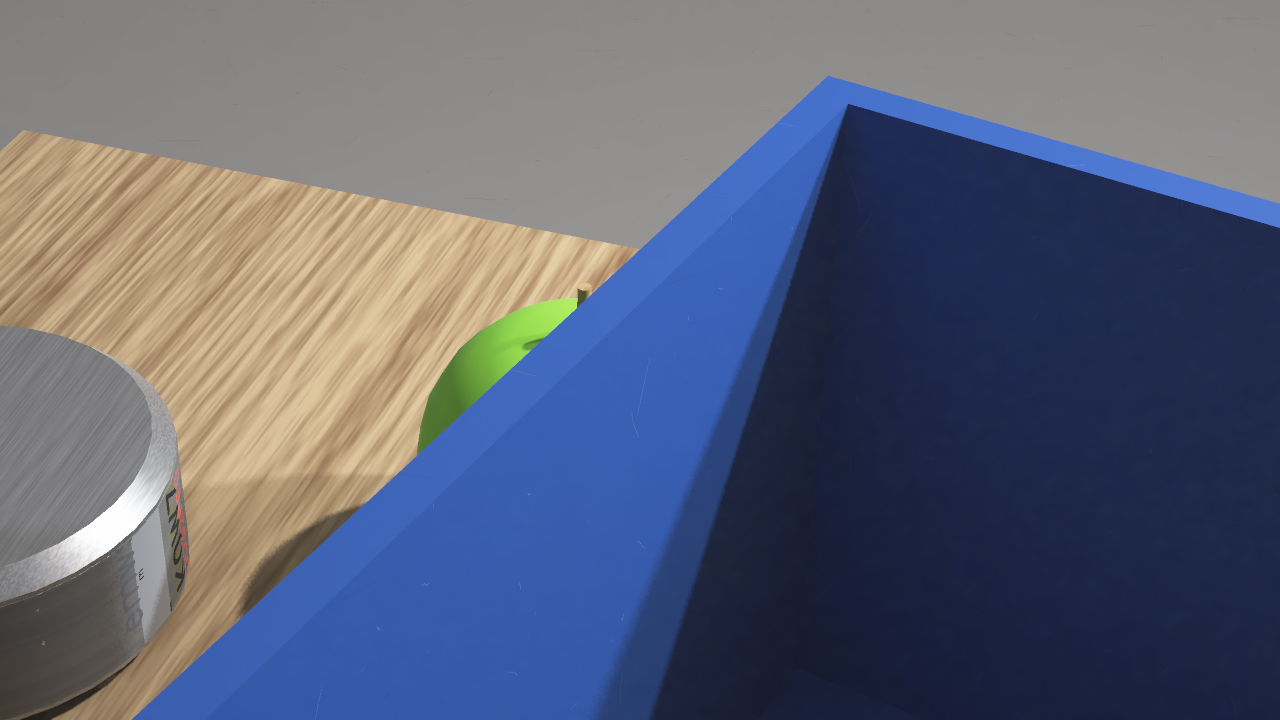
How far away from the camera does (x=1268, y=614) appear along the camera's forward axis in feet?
1.16

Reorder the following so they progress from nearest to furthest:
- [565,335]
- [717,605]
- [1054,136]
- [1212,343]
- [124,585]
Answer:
[565,335]
[1212,343]
[717,605]
[124,585]
[1054,136]

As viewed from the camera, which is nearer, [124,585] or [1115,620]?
[1115,620]

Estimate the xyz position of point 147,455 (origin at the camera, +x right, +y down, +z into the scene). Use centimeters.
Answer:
(-8.9, 1.7, 40.7)

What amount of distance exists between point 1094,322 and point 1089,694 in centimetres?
7.3

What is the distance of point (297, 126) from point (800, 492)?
166.5 cm

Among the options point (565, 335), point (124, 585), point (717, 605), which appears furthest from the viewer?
point (124, 585)

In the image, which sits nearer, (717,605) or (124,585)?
(717,605)

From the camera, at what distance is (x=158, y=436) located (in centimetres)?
41.3

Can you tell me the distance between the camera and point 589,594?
31.4 cm

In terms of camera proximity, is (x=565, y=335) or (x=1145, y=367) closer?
(x=565, y=335)

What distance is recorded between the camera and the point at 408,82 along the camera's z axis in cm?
207.0

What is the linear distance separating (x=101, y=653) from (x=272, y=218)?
6.45 inches

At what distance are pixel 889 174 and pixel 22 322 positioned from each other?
0.768 feet

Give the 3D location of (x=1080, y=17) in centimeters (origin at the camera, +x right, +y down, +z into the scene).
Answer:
(43.2, -33.6, 221.4)

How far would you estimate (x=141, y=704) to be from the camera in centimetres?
40.4

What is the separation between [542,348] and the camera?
28.9 centimetres

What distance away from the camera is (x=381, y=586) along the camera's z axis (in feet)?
0.85

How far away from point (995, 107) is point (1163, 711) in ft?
5.67

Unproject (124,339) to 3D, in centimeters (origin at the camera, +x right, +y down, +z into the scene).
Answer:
(-11.3, -0.5, 49.7)

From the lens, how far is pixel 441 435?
274mm

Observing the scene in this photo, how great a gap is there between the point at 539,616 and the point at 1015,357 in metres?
0.10

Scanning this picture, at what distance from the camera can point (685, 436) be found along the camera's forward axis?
328mm
